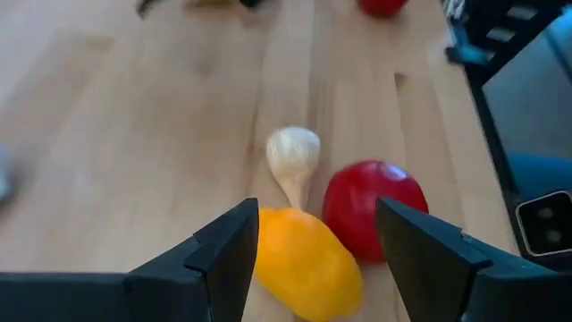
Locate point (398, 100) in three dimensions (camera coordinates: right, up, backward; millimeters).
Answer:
(112, 65, -295)

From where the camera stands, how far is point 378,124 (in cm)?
27.4

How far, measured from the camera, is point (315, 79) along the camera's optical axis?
11.38 inches

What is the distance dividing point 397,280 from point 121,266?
0.166 m

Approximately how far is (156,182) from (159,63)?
12.1cm

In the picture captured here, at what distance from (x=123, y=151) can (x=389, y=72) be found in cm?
26.9

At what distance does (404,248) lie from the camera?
0.272ft

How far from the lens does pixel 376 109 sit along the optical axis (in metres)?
0.284

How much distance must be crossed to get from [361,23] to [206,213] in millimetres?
291

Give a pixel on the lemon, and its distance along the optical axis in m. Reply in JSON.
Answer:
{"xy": [308, 263], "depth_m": 0.155}

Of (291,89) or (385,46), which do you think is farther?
(385,46)

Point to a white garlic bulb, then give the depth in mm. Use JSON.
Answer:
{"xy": [294, 155], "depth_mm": 202}

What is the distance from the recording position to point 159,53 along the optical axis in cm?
27.0

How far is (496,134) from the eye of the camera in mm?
296

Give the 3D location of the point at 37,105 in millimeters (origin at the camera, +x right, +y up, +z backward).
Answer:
(-195, 45, -222)

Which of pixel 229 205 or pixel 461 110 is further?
pixel 461 110

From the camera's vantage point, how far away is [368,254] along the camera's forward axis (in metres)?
0.179

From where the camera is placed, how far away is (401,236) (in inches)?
3.32

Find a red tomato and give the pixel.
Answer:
[375,224]

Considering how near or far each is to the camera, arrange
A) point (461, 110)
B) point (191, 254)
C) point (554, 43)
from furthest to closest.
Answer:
point (554, 43), point (461, 110), point (191, 254)
